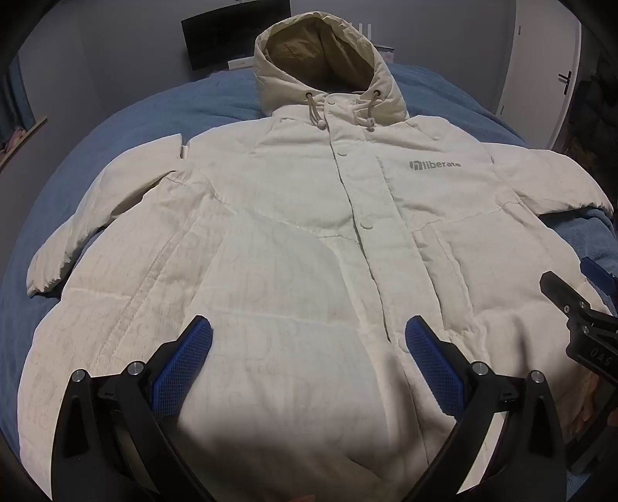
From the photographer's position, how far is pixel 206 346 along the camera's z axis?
10.0cm

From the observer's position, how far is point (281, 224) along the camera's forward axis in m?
0.23

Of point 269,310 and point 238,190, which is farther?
point 238,190

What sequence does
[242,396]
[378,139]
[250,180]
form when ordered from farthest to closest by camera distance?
[378,139]
[250,180]
[242,396]

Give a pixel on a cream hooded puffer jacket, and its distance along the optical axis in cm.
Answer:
(309, 239), 21.8 cm

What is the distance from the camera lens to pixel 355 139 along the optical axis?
34.8cm

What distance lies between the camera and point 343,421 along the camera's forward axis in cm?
9.4

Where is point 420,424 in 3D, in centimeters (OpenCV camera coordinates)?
(6.9, 10.7, 10.7)

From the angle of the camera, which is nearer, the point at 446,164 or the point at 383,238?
the point at 383,238

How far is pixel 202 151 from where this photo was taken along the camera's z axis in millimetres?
317

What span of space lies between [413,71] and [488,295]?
0.84m

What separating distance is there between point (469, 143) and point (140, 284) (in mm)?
508

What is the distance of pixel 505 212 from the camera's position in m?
0.23

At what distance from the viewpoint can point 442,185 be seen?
0.28 m

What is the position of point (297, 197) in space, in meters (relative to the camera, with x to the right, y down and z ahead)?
(-0.014, -0.066, 0.271)

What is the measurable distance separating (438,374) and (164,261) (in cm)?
15.9

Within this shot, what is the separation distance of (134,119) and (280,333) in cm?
90.4

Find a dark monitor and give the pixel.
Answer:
(232,39)

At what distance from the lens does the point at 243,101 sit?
0.49m
